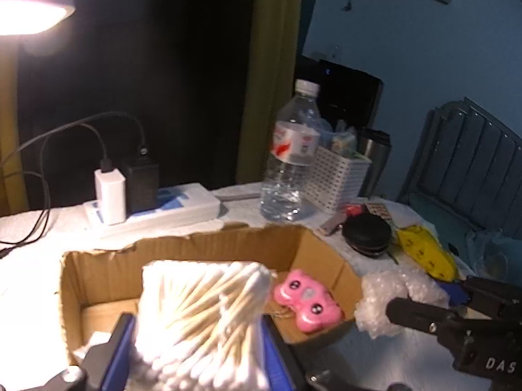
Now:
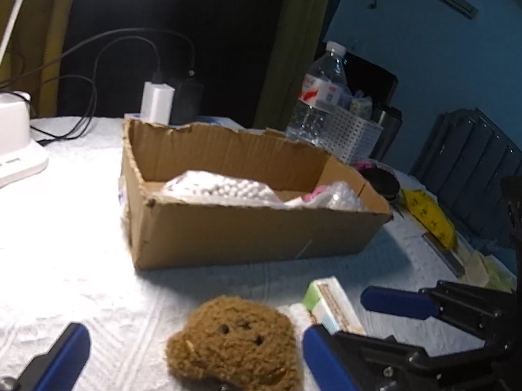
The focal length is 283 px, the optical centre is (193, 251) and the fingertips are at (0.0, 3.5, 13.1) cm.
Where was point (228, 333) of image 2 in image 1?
out of view
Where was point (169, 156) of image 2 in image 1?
[118, 276]
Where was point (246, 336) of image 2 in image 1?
out of view
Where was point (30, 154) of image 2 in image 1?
out of view
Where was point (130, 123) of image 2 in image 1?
[68, 255]
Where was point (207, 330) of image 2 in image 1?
out of view
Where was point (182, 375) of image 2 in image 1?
out of view
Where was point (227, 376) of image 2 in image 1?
out of view
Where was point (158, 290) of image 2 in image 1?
out of view
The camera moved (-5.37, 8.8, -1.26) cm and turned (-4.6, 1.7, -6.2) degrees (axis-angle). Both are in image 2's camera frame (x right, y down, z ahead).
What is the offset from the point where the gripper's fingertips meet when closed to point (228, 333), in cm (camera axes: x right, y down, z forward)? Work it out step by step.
In image 1: out of view, so can't triangulate
Depth: about 14.3 cm
Right of the camera: about 1.8 cm
Down from the camera: about 4.3 cm
From the fingertips = (right, down, depth) - fingertips = (1.8, 4.3, 14.3) - (0.0, 3.5, 13.1) = (1.8, 0.8, 1.2) cm
Between the fingers? maybe
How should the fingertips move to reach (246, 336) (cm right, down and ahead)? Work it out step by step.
In image 1: out of view, so can't triangulate
Depth: about 14.0 cm
Right of the camera: about 2.8 cm
Down from the camera: about 4.5 cm
From the fingertips = (right, down, depth) - fingertips = (2.8, 4.5, 14.0) - (0.0, 3.5, 13.1) = (2.8, 1.0, 0.9) cm
Between the fingers? maybe
